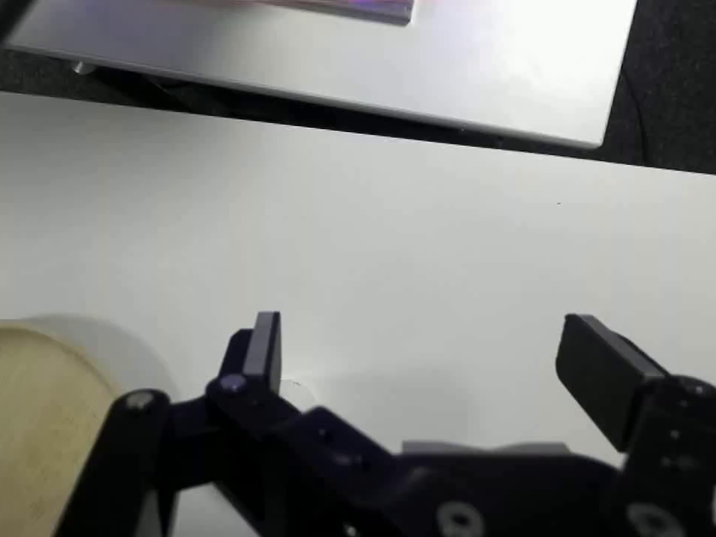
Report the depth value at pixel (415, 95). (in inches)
17.7
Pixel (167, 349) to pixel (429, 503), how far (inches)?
17.9
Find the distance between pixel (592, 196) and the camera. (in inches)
17.9
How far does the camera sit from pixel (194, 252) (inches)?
18.8
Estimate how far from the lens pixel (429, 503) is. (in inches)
2.9
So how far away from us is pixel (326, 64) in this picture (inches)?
17.8
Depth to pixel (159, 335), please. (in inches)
19.0
